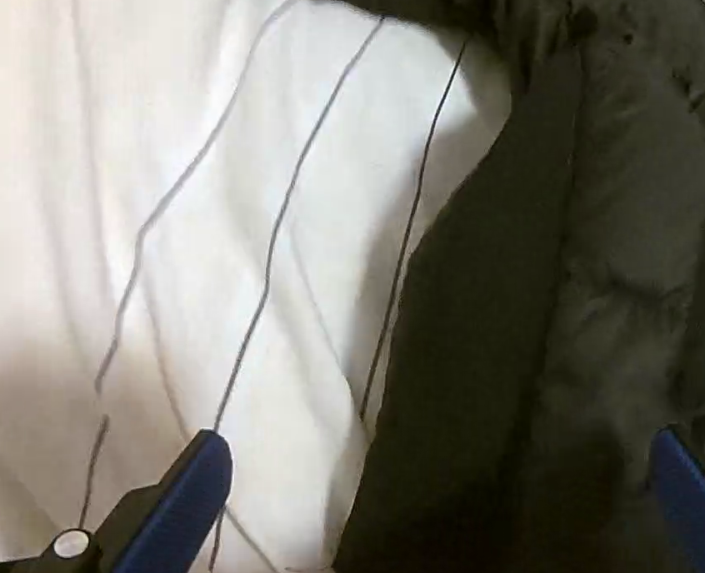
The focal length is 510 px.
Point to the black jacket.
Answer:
(672, 251)

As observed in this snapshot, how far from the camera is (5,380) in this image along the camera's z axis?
0.559 ft

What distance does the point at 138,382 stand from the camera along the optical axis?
199 mm

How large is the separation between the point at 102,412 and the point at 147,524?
0.420 ft

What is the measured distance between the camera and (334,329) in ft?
0.780

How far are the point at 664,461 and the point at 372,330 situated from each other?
16.0 cm

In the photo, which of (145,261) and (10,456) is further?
(145,261)

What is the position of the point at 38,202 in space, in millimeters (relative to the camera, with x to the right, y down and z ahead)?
(-140, -36, 194)

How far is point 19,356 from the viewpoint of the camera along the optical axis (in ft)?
0.577

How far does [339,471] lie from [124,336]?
0.108m

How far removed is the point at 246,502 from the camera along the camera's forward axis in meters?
0.194

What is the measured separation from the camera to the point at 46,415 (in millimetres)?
176

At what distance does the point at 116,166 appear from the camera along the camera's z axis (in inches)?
8.89

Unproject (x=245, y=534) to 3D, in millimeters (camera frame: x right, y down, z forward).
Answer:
(-47, 99, 189)

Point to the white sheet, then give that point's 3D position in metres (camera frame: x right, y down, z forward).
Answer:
(62,168), at (-0.135, -0.053, 0.205)

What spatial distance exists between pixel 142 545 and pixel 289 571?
135mm

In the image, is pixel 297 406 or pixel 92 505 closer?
pixel 92 505

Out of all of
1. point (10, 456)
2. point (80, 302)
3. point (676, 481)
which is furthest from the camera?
point (80, 302)

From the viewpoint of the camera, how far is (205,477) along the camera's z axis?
0.332 ft
